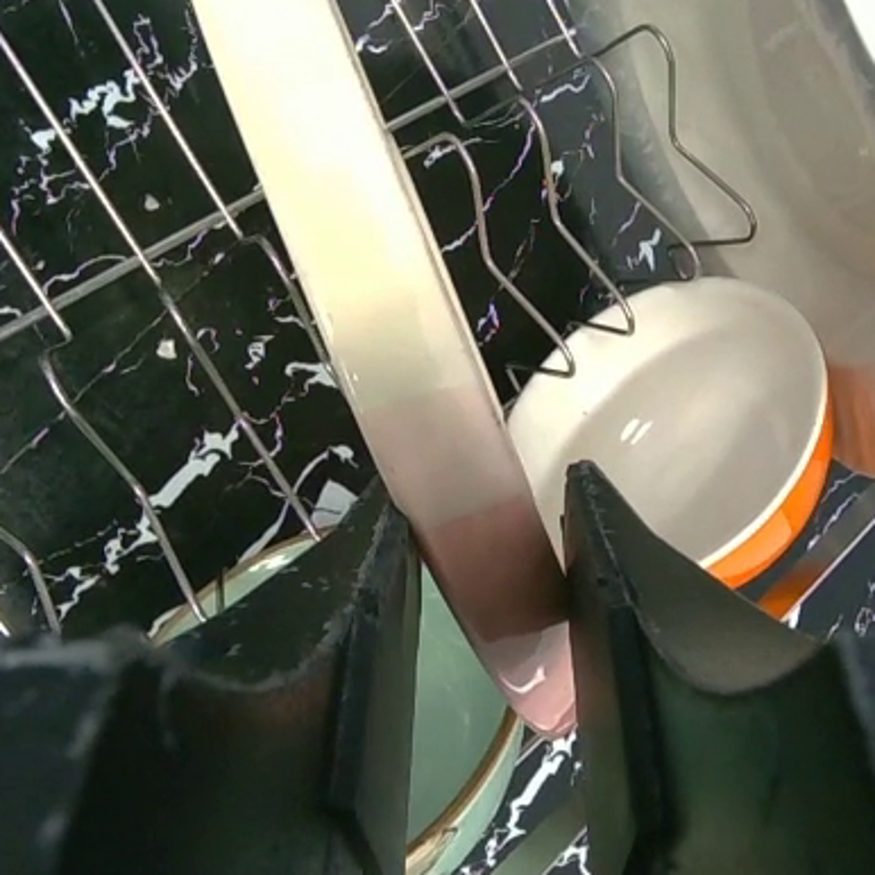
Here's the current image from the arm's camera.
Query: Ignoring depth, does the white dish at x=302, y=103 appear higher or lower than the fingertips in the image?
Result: higher
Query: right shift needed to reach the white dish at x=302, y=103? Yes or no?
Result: no
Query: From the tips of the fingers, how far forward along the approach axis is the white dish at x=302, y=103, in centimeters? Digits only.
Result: 0.7
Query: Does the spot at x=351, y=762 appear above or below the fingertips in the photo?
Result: below
